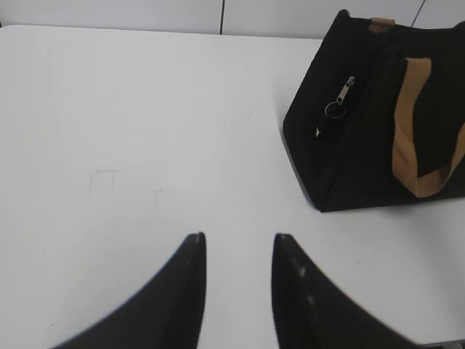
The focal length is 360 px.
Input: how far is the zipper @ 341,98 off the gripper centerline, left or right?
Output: Right 4.1 inches
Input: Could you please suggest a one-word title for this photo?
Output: Workspace
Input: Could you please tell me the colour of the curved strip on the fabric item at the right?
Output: Tan or light brown
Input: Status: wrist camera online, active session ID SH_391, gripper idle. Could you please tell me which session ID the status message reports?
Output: SH_391
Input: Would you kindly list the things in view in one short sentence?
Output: There is a black fabric item with a tan strip and a metal pull on a white surface, and two dark gripper fingers.
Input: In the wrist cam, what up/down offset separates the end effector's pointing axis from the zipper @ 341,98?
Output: Up 0.3 inches
